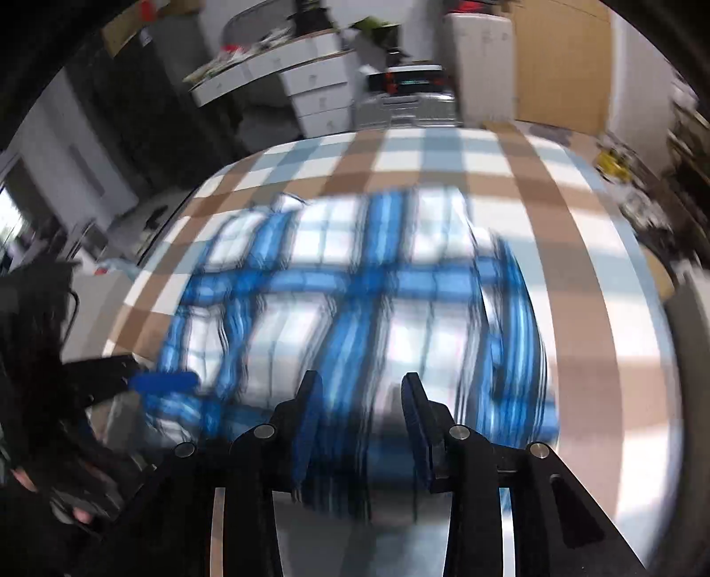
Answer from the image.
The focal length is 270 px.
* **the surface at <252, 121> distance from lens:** 1371 millimetres.
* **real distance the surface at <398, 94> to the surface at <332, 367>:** 1228 millimetres.
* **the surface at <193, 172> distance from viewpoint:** 1611 millimetres.
